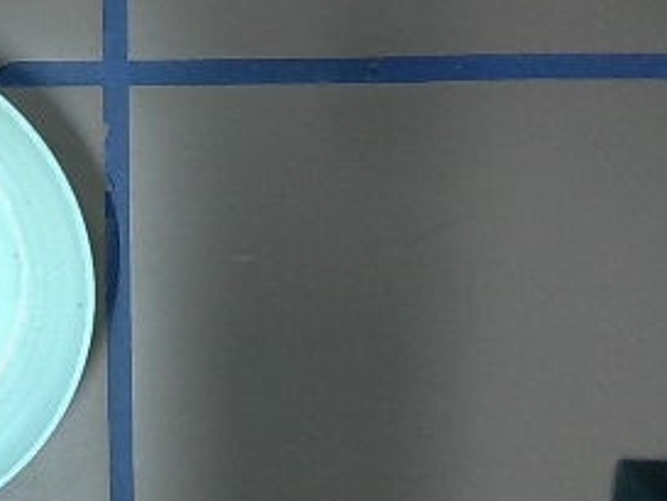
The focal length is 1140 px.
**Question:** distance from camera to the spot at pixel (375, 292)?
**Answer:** About 18.1 in

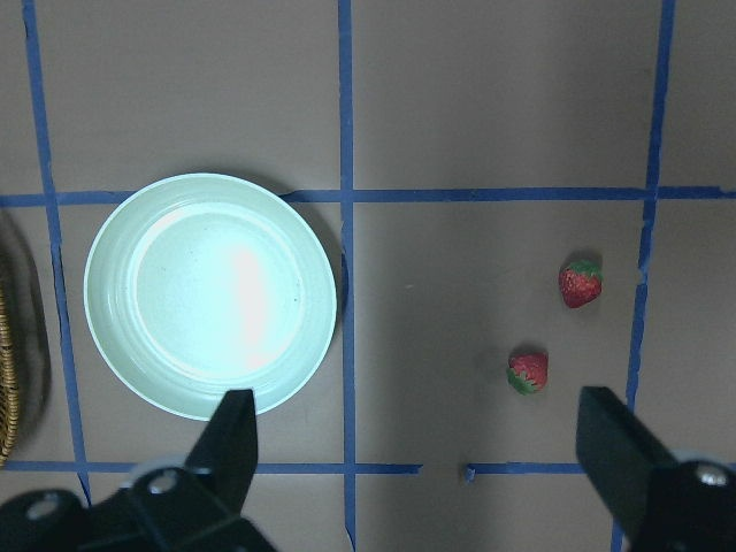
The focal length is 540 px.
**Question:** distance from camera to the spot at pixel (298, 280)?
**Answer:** About 16.8 in

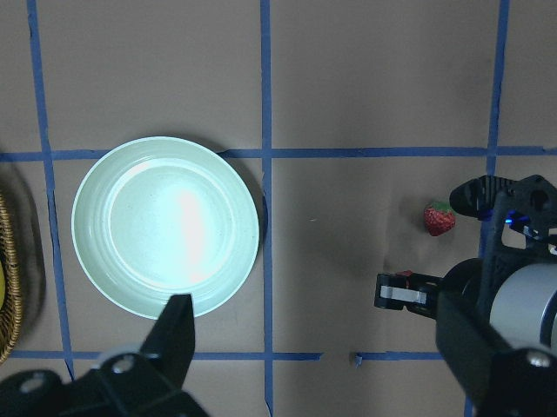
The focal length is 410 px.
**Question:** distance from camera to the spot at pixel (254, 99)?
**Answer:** About 16.6 in

